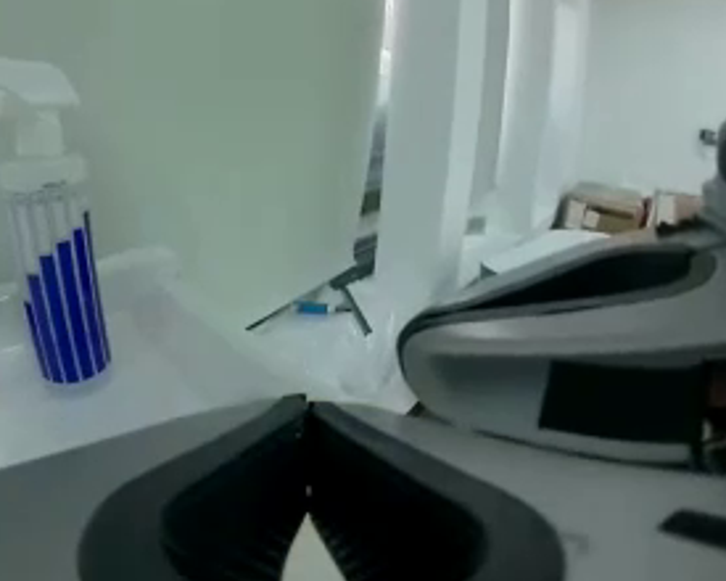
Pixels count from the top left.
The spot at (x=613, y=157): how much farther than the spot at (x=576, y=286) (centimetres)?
328.0
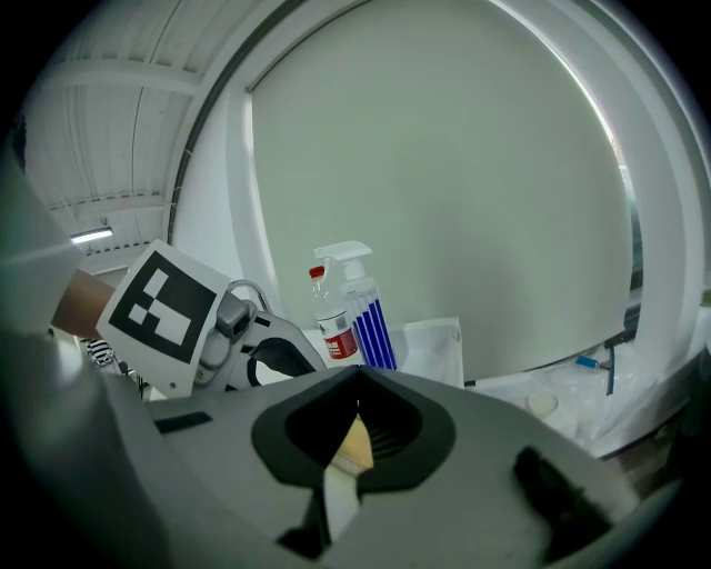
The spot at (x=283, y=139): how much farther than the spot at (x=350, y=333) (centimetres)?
31.9
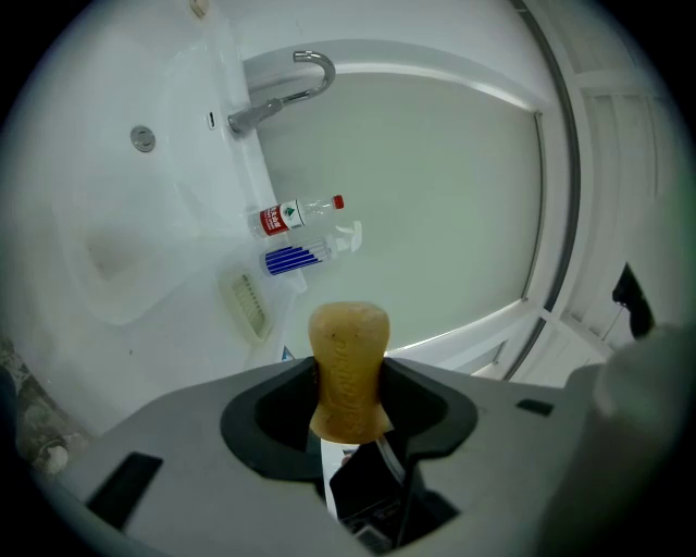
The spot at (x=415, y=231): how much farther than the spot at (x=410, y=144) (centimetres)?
19.2
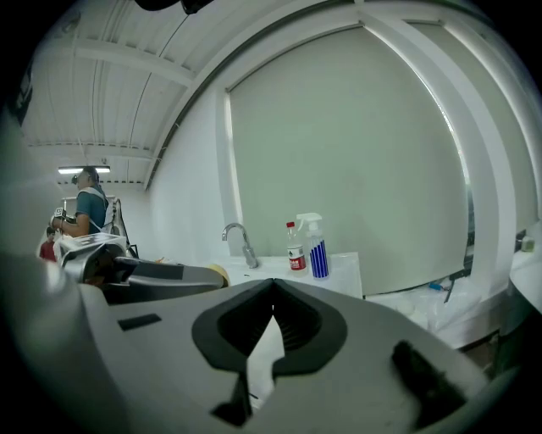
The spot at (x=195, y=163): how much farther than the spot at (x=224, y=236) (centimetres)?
56.3
